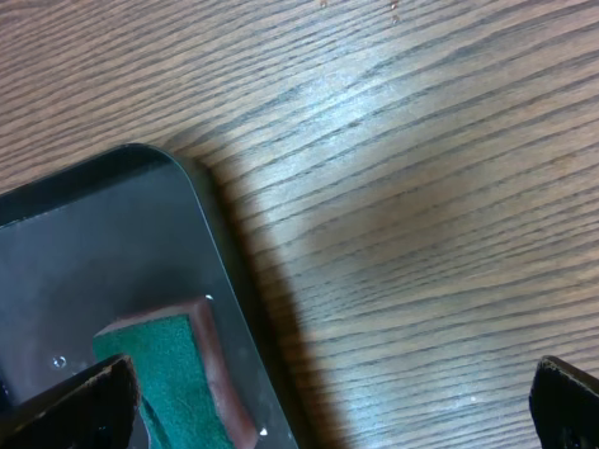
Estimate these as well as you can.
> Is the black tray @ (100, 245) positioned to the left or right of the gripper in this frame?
Left.
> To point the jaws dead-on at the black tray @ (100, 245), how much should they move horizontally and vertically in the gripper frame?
128 millimeters left, 31 millimeters down.
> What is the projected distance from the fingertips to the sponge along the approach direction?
Approximately 76 millimeters.
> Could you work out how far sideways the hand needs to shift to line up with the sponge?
68 millimeters left.
